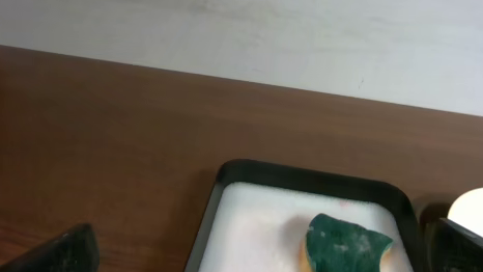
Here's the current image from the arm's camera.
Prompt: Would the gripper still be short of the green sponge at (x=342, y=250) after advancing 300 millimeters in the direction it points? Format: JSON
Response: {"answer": false}

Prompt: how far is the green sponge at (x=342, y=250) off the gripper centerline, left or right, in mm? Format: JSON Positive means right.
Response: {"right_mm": 60}

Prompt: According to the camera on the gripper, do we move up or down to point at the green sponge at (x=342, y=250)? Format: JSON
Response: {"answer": "down"}

